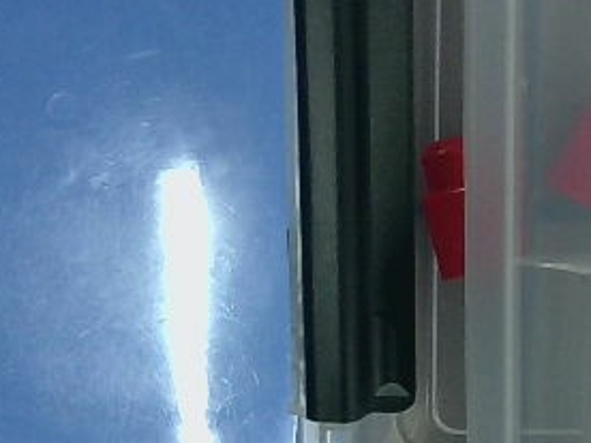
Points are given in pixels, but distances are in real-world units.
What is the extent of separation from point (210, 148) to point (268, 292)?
0.229ft

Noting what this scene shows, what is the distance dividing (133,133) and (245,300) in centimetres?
9.0

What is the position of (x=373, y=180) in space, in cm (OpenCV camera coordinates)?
(2.2, -1.1, 28.2)

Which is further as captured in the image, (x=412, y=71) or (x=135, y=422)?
(x=135, y=422)

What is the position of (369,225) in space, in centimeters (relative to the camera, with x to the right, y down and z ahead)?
(2.1, 0.1, 28.4)

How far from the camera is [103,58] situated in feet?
1.497

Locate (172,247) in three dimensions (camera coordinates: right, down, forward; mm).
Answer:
(-56, 12, 463)

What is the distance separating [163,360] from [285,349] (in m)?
0.058

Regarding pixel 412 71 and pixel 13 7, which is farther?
pixel 13 7

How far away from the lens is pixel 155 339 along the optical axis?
469 mm

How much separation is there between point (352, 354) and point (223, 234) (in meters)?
0.183

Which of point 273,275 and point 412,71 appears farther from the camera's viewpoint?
point 273,275

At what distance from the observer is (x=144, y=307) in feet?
1.534

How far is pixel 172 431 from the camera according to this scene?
0.474 meters

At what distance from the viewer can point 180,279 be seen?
465 millimetres

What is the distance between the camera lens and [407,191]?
0.939 feet

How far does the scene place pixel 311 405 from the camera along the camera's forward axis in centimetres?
29.0

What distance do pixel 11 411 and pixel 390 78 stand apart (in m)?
0.288

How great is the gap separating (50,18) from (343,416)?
0.830 ft

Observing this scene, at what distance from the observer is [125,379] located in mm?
473

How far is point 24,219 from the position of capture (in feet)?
1.535
